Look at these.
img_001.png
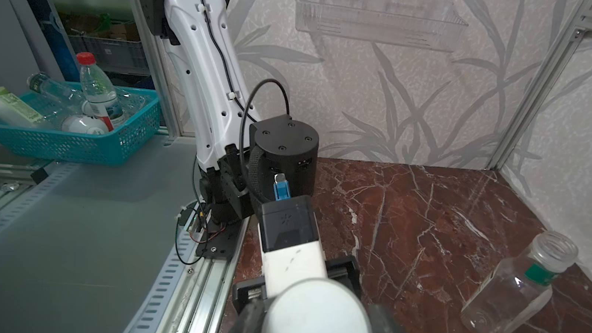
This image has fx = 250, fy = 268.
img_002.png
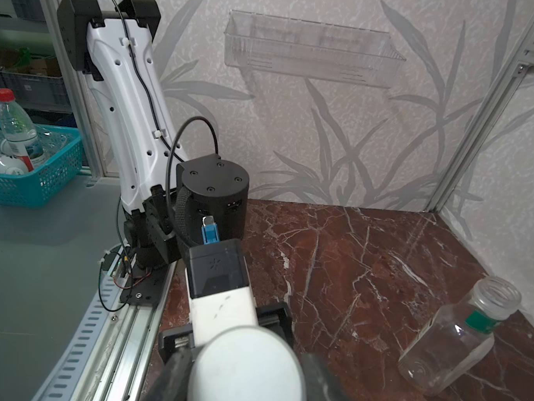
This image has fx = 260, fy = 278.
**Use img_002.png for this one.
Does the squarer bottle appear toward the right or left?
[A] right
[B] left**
A

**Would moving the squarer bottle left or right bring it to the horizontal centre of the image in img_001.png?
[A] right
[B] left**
B

